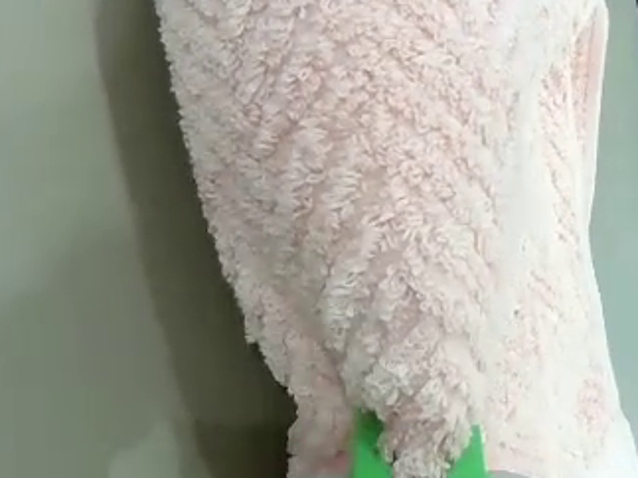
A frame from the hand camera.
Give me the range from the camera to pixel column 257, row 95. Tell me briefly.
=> The depth is 5.1 in.
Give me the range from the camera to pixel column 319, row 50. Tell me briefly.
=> The depth is 5.0 in.
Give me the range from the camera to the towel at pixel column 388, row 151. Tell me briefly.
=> The depth is 5.1 in.
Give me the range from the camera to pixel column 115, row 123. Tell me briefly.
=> The depth is 6.3 in.
